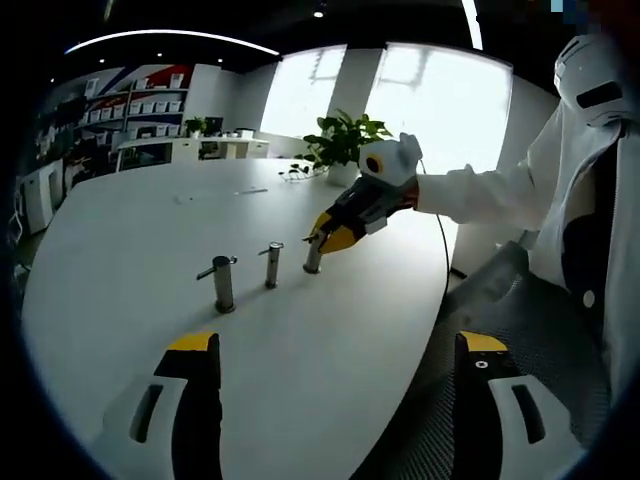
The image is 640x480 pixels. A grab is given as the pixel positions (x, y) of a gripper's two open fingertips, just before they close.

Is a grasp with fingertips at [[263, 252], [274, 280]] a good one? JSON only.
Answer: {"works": true}

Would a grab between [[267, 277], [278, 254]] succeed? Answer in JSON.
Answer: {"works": true}

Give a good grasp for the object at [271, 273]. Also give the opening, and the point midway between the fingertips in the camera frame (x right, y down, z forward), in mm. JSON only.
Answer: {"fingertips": [[253, 256], [288, 274]], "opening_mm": 57, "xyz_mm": [-81, 26, 259]}

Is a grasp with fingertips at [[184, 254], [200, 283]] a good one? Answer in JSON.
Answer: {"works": false, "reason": "misses"}

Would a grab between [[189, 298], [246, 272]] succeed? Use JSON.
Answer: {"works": true}

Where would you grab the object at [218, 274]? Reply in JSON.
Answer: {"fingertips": [[211, 276], [235, 291]]}

